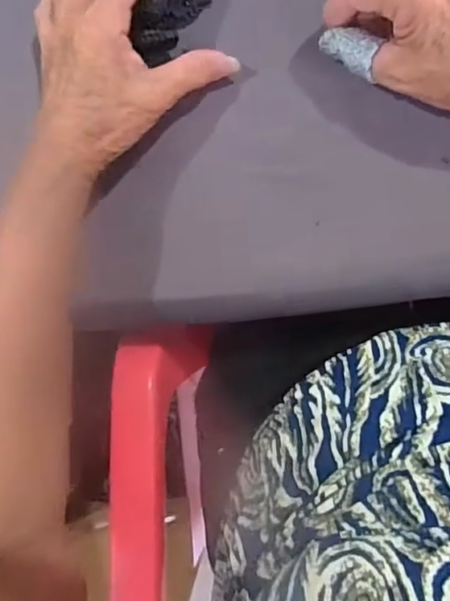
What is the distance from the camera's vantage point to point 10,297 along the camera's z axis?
0.309 meters

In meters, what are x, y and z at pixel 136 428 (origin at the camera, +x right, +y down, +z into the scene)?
(-0.057, 0.082, 0.385)

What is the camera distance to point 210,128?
0.346 m

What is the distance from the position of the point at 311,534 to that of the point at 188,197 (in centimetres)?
20.8

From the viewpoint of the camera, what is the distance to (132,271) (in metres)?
0.351

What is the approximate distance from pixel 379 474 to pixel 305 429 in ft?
0.212

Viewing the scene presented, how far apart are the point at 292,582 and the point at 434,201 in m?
0.222

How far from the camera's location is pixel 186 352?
461 millimetres

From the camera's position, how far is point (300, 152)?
1.139 feet

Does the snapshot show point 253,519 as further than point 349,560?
Yes

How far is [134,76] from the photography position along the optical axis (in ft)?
1.001

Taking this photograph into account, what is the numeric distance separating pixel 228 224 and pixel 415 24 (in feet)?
0.554

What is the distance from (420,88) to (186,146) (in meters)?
0.151

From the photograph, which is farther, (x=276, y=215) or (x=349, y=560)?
(x=276, y=215)

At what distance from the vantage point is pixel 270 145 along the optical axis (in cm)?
34.9

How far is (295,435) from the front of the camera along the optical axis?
13.82 inches

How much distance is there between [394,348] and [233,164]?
0.521 feet

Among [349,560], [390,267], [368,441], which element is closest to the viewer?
[349,560]

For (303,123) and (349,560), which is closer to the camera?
(349,560)

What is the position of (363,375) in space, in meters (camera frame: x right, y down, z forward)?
(0.088, 0.045, 0.344)

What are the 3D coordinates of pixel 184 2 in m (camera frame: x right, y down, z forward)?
(-0.026, -0.194, 0.335)

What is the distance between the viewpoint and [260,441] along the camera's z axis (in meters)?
0.371

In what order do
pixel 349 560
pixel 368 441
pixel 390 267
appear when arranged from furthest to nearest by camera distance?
pixel 390 267 → pixel 368 441 → pixel 349 560
